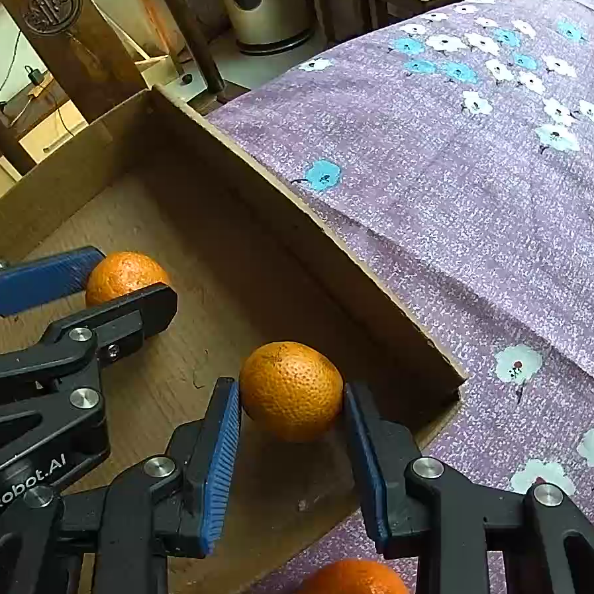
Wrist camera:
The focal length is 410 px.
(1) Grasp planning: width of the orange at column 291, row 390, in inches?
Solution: Best guess: 1.2 in.
